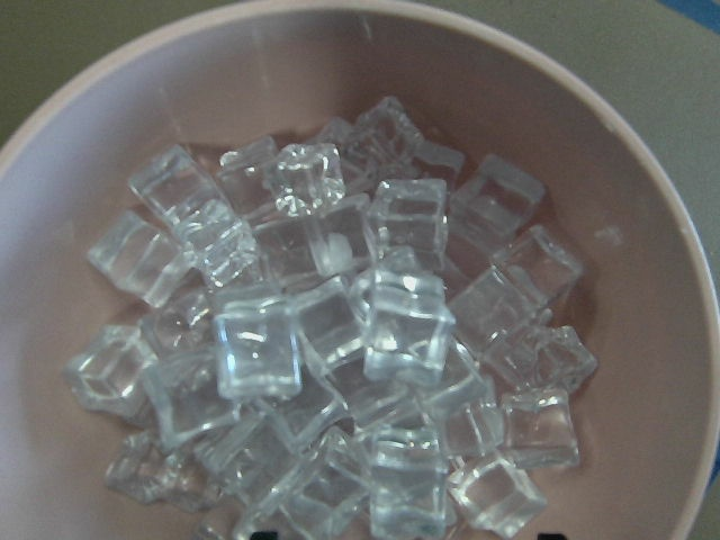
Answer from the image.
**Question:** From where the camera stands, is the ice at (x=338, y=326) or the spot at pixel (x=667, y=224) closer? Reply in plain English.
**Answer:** The ice at (x=338, y=326) and the spot at pixel (x=667, y=224) differ in depth, and the closer of them is the spot at pixel (x=667, y=224).

